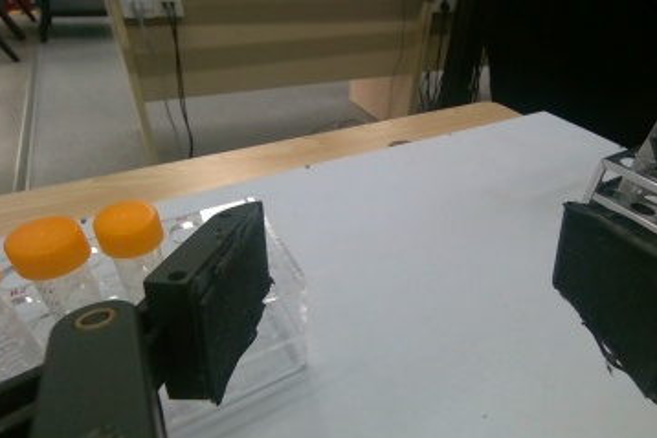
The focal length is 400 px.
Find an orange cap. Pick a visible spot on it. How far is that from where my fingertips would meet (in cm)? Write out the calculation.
Where the fingertips would meet: at (404, 246), depth ≈ 11.4 cm
Orange cap: at (44, 246), depth ≈ 12.6 cm
Forward = object depth - fingertip depth = 12.6 - 11.4 = 1.2 cm
Right of the fingertips ≈ -11.4 cm
Down from the fingertips ≈ 0.1 cm
Distance = sqrt(forward^2 + right^2 + down^2) = sqrt(1.2^2 + (-11.4)^2 + 0.1^2) = 11.5 cm
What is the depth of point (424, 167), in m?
0.434
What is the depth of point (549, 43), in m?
1.183
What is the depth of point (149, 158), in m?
1.519
